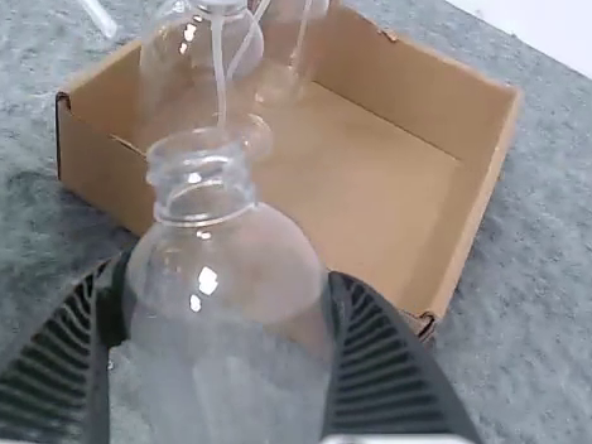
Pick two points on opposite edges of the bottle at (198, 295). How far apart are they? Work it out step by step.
Actual span ≈ 4.2 cm
Endpoints: (126, 295), (328, 295)
Apparent span = 328 - 126 = 202 px
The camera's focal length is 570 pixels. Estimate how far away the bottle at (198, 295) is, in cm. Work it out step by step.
Depth = focal length * actual span / apparent span = 570 * 4.2 / 202 = 11.9 cm
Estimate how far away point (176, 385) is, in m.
0.118
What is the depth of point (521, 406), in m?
0.204
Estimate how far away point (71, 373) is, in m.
0.093
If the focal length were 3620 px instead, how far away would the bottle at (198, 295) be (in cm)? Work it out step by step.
Depth = focal length * actual span / apparent span = 3620 * 4.2 / 202 = 75.3 cm
